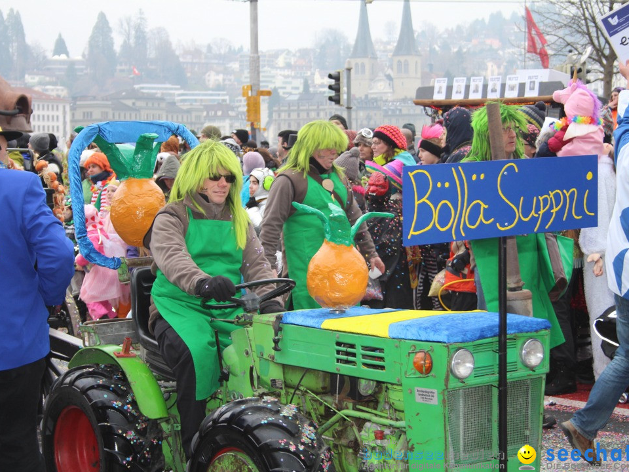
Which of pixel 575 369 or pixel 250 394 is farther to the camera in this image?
pixel 575 369

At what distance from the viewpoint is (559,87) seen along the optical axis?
28191mm

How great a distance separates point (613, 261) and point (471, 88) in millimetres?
29627

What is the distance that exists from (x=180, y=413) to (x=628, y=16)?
394 centimetres

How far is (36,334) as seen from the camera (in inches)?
157

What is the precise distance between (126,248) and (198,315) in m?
3.30

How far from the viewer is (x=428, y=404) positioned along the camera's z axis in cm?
329

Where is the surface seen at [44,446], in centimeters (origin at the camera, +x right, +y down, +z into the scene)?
(-150, 117, 474)

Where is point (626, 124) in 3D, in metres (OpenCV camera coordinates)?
(1.76, -0.63, 4.85)

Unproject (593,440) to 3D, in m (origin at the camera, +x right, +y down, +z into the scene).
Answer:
(1.67, 1.22, 5.11)

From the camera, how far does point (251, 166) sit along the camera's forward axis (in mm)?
10407

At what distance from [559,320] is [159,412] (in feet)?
10.8

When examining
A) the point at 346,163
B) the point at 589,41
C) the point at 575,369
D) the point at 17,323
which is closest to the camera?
the point at 17,323

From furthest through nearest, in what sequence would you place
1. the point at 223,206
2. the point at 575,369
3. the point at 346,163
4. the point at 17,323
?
1. the point at 346,163
2. the point at 575,369
3. the point at 223,206
4. the point at 17,323

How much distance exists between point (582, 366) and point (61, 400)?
168 inches

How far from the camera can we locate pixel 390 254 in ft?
23.4

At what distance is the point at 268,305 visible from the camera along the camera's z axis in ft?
13.8

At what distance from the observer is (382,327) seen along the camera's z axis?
11.3 ft

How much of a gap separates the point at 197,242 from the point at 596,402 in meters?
2.37

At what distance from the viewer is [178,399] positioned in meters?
4.28

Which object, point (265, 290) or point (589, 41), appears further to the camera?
point (589, 41)

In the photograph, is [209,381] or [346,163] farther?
[346,163]

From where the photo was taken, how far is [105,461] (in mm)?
4353
